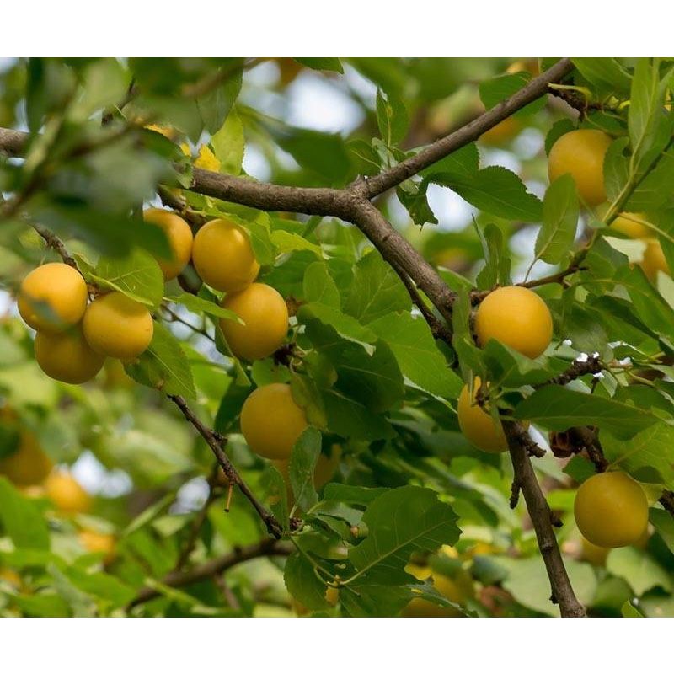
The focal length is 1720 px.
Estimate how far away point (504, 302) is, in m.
0.655
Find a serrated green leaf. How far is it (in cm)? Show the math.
Location: (401, 533)
Edges: (356, 572), (439, 500)
Span in pixels = √((439 − 356)² + (572 − 500)²) = 110 px
Real span ≈ 4.6 cm
Depth = focal length × real span ÷ span in pixels = 1720 × 4.6 ÷ 110 = 71.9 cm
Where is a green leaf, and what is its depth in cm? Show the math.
Location: (582, 411)
Edges: (520, 403), (655, 421)
Span in pixels = √((655 − 520)² + (421 − 403)²) = 136 px
Real span ≈ 5.2 cm
Depth = focal length × real span ÷ span in pixels = 1720 × 5.2 ÷ 136 = 65.8 cm
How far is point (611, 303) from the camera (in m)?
0.682
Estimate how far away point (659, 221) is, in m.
0.682
